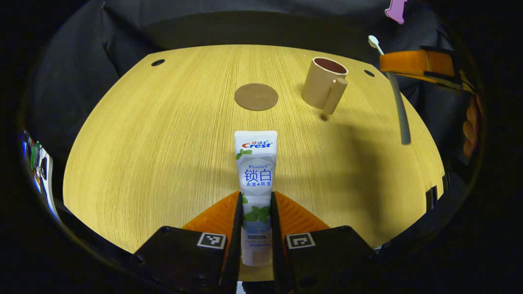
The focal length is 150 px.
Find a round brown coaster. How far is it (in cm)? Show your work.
Location: (256, 96)
Endpoints: (234, 95), (278, 99)
Size in pixels = sqrt((278 - 234)^2 + (99 - 95)^2) = 44 px
Actual size ≈ 9.2 cm
Distance = focal length * actual size / size in pixels = 150 * 9.2 / 44 = 31.4 cm
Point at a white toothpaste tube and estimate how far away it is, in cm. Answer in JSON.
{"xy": [256, 167], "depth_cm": 12.5}
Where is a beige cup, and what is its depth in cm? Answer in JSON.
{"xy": [321, 83], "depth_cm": 26.4}
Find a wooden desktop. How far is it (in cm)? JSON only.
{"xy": [154, 138], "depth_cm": 23.0}
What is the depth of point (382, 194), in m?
0.193
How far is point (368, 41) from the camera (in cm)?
44.5
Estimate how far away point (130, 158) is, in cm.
19.8
